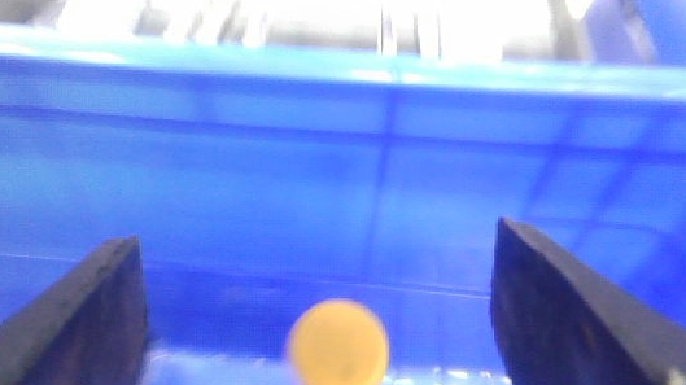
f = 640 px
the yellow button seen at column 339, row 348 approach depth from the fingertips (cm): 10
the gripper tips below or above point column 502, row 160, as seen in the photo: below
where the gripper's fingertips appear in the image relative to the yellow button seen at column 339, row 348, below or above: above
